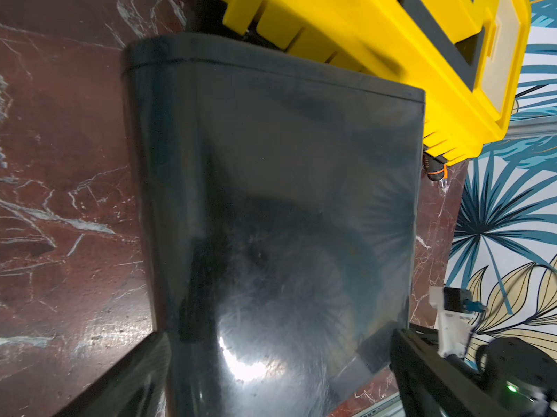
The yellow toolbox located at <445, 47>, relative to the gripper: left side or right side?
Right.
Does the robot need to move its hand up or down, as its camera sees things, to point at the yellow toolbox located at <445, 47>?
Up.
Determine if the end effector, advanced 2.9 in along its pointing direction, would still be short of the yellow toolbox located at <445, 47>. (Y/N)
Y.
